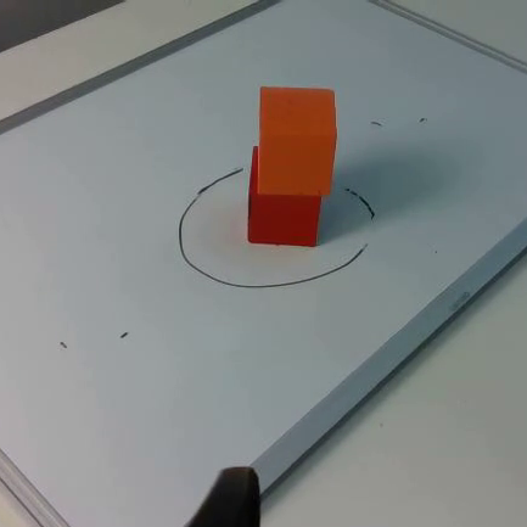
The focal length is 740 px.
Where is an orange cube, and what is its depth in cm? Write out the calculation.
Position in the image: (297, 118)
Opposite edges: (296, 193), (298, 87)
Span in the image = sqrt((298 - 296)^2 + (193 - 87)^2) = 106 px
Physical span: about 6.9 cm
Depth = focal length * physical span / span in the image = 740 * 6.9 / 106 = 48.2 cm
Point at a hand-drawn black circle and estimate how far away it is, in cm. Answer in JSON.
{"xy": [235, 285], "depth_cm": 51.8}
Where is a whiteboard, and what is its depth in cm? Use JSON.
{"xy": [108, 374], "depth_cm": 46.6}
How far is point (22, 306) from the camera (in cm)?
50.1
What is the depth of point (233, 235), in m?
0.550
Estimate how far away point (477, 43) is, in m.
0.755
